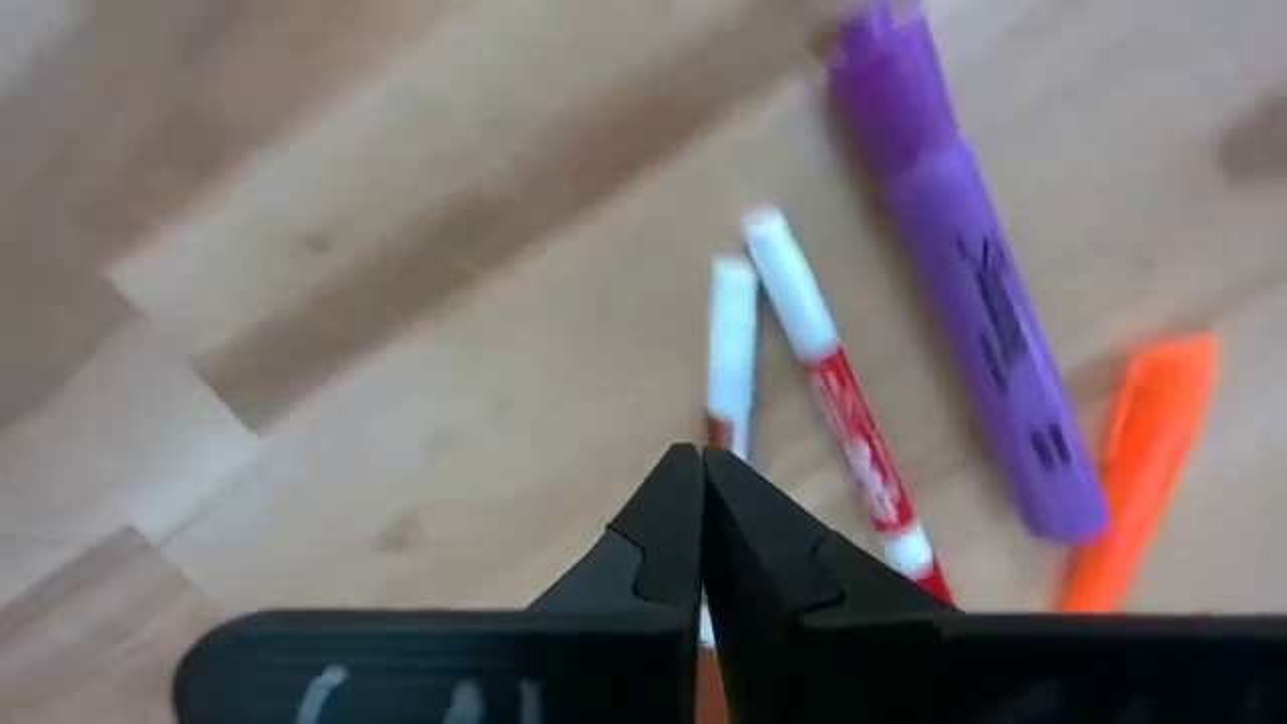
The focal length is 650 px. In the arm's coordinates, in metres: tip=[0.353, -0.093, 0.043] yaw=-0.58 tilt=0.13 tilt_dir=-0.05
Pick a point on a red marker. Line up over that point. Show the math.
Red marker: pixel (789, 280)
Going straight down, the gripper lands at: (673, 403)
Error right in the image: about 0.023 m
Error up in the image: about 0.029 m
Image right, in the arm's axes = (cos(yaw), sin(yaw)) = (cos(-0.58), sin(-0.58)) = (0.836, -0.548)
Image up, in the arm's axes = (-sin(yaw), cos(yaw)) = (0.548, 0.836)
Move = error right * image right + error up * image up = 0.023 * (0.836, -0.548) + 0.029 * (0.548, 0.836) = (0.035, 0.012) m
Goal = tip + move = (0.353, -0.093) + (0.035, 0.012) = (0.388, -0.081) m
Length of the move = sqrt(0.035^2 + 0.012^2) = 0.037 m
Lined up before moving (within 0.02 m)? 0.037 >= 0.02, so no
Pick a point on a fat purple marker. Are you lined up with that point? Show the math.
Fat purple marker: pixel (887, 73)
Going straight down, the gripper lands at: (673, 403)
Error right in the image: about 0.037 m
Error up in the image: about 0.068 m
Image right, in the arm's axes = (cos(yaw), sin(yaw)) = (cos(-0.58), sin(-0.58)) = (0.836, -0.548)
Image up, in the arm's axes = (-sin(yaw), cos(yaw)) = (0.548, 0.836)
Move = error right * image right + error up * image up = 0.037 * (0.836, -0.548) + 0.068 * (0.548, 0.836) = (0.068, 0.037) m
Goal = tip + move = (0.353, -0.093) + (0.068, 0.037) = (0.421, -0.056) m
Length of the move = sqrt(0.068^2 + 0.037^2) = 0.077 m
Lined up (within 0.02 m)? 0.077 >= 0.02, so no
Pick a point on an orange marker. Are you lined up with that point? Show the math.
Orange marker: pixel (1169, 389)
Going straight down, the gripper lands at: (673, 403)
Error right in the image: about 0.114 m
Error up in the image: about 0.003 m
Image right, in the arm's axes = (cos(yaw), sin(yaw)) = (cos(-0.58), sin(-0.58)) = (0.836, -0.548)
Image up, in the arm's axes = (-sin(yaw), cos(yaw)) = (0.548, 0.836)
Move = error right * image right + error up * image up = 0.114 * (0.836, -0.548) + 0.003 * (0.548, 0.836) = (0.097, -0.060) m
Goal = tip + move = (0.353, -0.093) + (0.097, -0.060) = (0.450, -0.153) m
Length of the move = sqrt(0.097^2 + (-0.060)^2) = 0.114 m
Lined up (within 0.02 m)? 0.114 >= 0.02, so no
